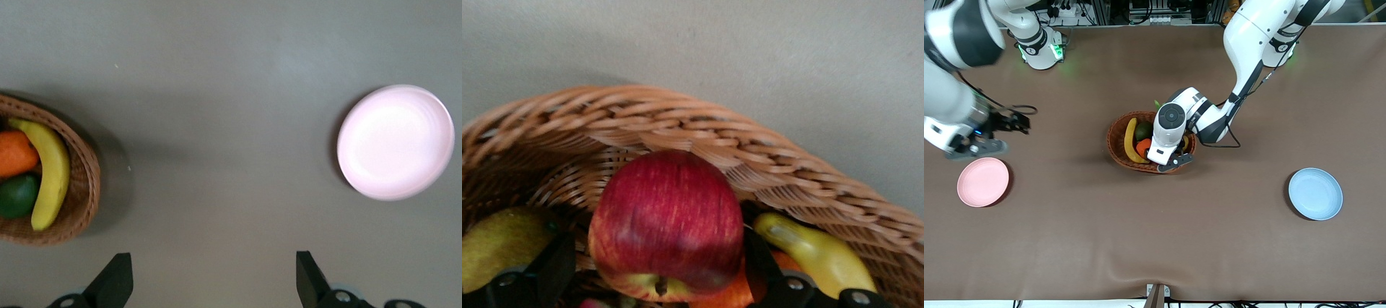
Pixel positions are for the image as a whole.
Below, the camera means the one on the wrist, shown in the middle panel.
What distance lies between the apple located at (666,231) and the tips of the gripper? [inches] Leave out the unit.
2
